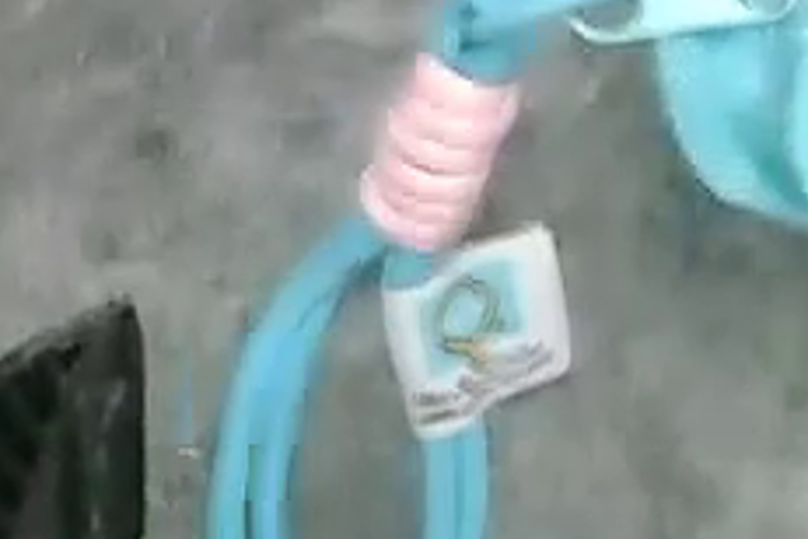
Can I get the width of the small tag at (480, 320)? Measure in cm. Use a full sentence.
The width across the small tag at (480, 320) works out to 3.1 centimeters.
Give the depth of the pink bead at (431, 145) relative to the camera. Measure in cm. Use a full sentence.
The camera is separated from the pink bead at (431, 145) by 23.3 centimeters.
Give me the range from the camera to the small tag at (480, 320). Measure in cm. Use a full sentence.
Measured from the camera, the small tag at (480, 320) is 25.7 centimeters away.
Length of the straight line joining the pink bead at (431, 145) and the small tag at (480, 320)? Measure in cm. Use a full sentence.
Measured point to point, the pink bead at (431, 145) and the small tag at (480, 320) are 3.9 centimeters apart.
